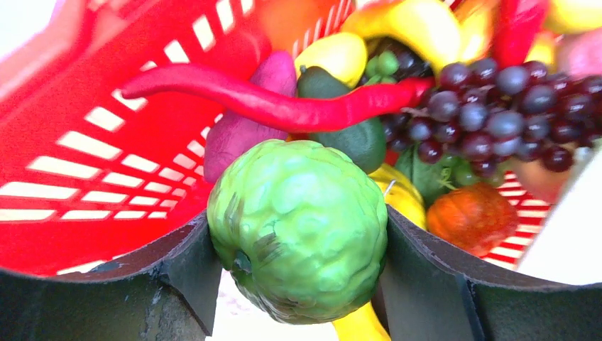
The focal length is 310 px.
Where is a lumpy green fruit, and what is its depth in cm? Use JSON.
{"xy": [297, 209], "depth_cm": 9.5}
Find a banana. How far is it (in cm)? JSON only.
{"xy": [419, 21], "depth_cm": 23.0}
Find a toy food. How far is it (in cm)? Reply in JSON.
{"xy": [237, 133], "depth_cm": 22.5}
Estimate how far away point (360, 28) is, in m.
0.282
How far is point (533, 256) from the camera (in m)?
0.163
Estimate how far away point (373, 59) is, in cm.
28.6
